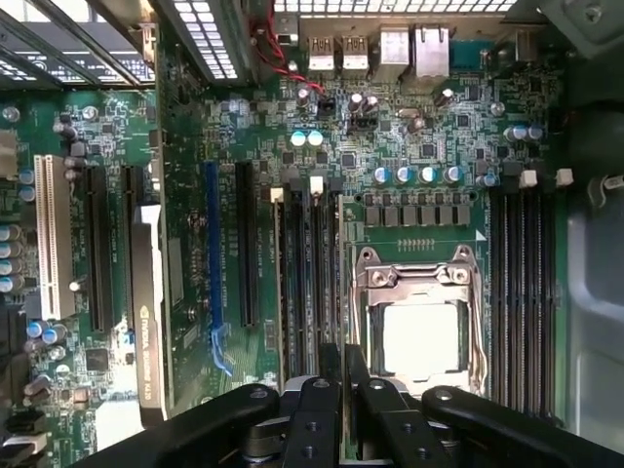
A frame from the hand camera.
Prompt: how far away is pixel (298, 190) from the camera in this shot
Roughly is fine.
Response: 20cm

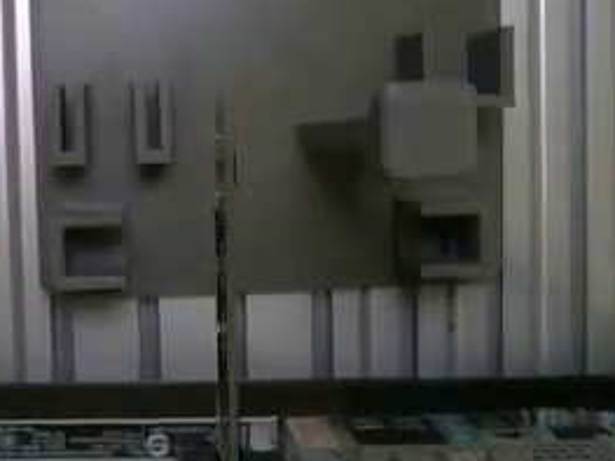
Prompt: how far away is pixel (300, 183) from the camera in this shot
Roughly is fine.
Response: 41cm

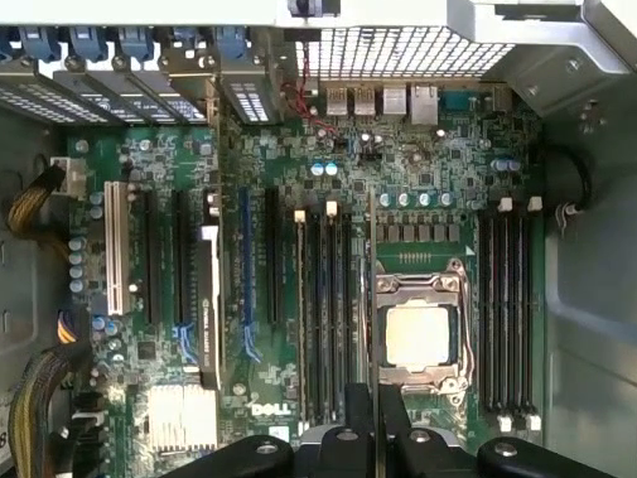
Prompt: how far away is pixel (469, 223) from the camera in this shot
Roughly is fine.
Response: 34cm

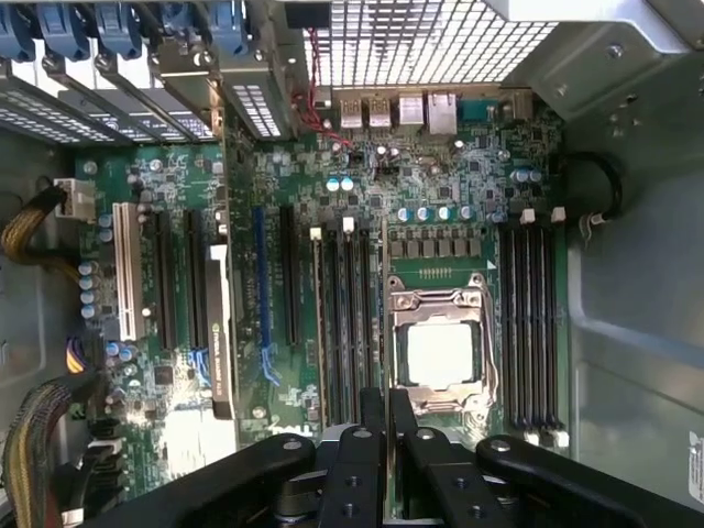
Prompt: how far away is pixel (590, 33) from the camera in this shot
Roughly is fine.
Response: 17cm

